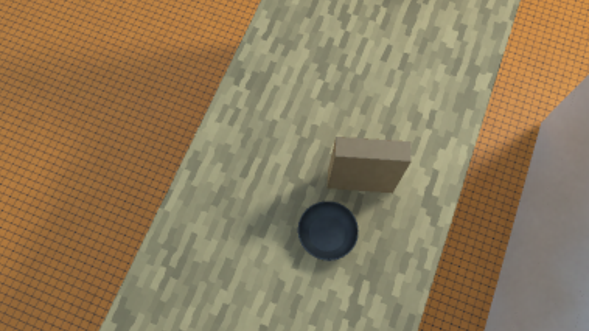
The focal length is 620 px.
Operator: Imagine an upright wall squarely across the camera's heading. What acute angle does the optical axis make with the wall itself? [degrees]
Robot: 20°
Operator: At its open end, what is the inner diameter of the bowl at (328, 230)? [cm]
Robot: 11 cm
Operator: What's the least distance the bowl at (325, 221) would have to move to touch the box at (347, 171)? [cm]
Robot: 3 cm
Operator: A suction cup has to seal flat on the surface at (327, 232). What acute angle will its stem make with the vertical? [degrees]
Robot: 0°
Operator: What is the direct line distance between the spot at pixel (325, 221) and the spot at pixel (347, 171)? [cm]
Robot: 12 cm
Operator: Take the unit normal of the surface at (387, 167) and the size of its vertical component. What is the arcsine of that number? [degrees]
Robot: 1°
